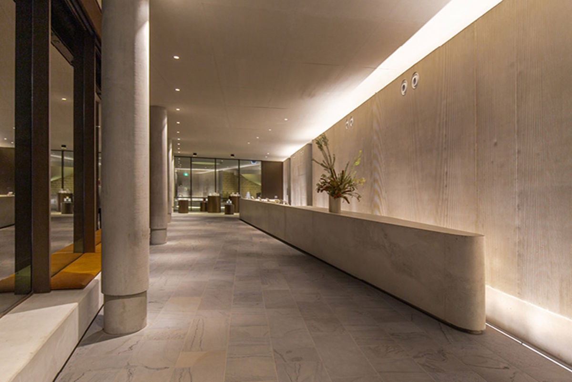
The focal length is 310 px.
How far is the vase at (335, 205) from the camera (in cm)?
559.4
